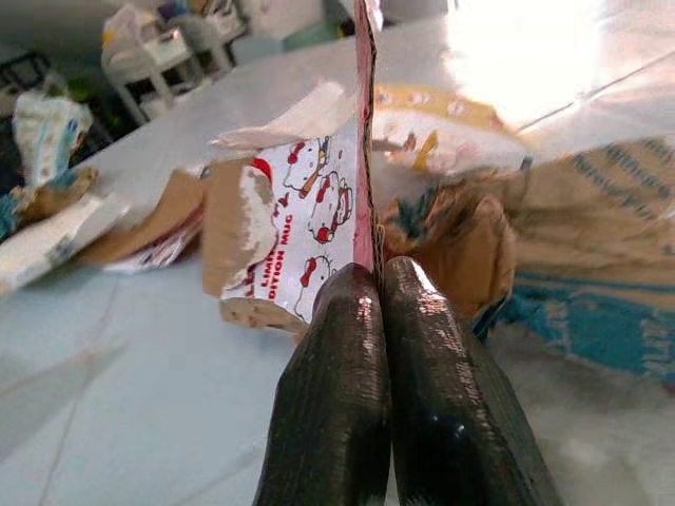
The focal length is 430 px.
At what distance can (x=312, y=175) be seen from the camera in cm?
17.9

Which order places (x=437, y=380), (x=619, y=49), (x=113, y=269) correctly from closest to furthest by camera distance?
(x=437, y=380)
(x=113, y=269)
(x=619, y=49)

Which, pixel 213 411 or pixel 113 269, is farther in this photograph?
pixel 113 269

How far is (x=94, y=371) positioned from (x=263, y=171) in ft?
0.420

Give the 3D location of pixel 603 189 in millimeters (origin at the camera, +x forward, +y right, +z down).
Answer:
(142, 89, -20)

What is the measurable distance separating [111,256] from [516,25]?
468mm

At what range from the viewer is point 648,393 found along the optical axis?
0.113 metres

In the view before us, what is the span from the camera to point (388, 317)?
0.074m

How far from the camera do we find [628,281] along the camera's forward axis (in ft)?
0.402

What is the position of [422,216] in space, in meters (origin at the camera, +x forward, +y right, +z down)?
(0.155, 0.031, -0.012)

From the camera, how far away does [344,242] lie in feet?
0.494

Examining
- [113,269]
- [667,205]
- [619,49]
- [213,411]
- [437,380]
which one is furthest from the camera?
[619,49]

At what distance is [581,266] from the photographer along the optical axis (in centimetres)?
13.1

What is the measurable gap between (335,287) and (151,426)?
4.96 inches

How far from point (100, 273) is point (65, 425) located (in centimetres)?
12.6

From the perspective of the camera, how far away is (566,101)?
282mm

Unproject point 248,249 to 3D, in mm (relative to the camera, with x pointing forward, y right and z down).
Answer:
(193, -39, 0)

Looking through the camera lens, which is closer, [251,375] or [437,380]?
[437,380]

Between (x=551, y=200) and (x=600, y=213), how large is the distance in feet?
0.051

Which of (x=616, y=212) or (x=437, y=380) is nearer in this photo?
(x=437, y=380)

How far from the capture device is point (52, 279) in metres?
0.308

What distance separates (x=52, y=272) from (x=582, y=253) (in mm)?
341

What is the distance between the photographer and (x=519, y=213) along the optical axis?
152 millimetres
